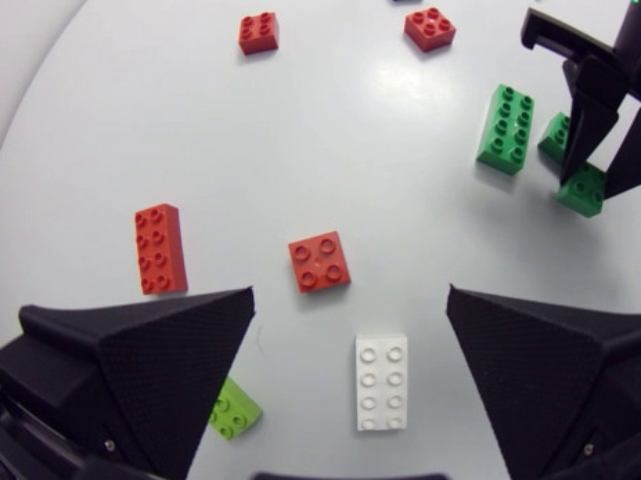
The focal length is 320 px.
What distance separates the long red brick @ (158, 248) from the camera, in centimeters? 20.5 cm
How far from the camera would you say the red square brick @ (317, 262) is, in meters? 0.189 m
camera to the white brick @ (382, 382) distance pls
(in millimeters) 175 mm
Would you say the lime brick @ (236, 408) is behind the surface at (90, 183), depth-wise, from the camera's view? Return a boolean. false
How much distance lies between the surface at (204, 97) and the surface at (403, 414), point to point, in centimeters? 28.3 cm
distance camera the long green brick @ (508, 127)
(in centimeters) 18.1 cm
